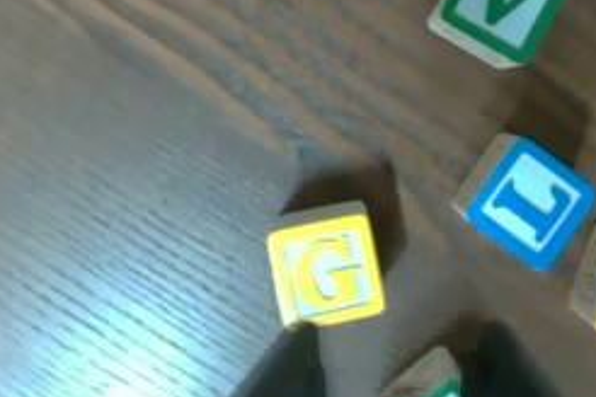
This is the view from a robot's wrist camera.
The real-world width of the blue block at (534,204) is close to 3.1 centimeters.
